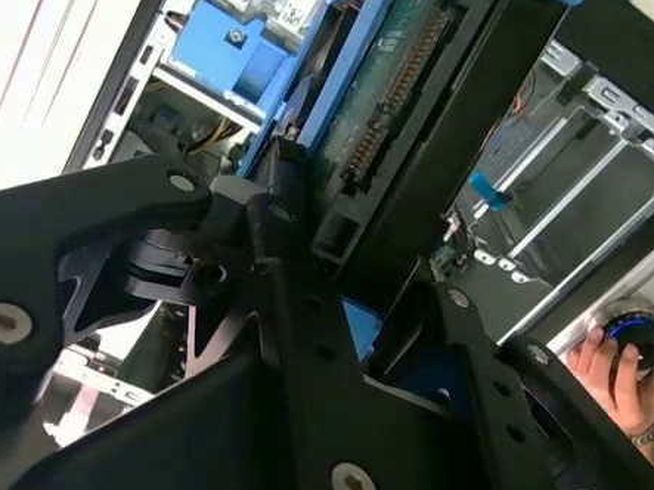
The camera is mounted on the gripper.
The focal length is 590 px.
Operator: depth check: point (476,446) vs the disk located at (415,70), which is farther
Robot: The disk located at (415,70)
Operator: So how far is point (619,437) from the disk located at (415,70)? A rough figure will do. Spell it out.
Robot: Seventy-eight millimetres
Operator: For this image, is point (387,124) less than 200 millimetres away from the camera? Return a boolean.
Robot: True
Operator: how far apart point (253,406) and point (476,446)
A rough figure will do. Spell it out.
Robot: Thirty-two millimetres
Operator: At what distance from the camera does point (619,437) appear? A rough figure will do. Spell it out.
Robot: One hundred six millimetres
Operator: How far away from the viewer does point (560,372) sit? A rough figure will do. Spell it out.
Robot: One hundred twenty-one millimetres
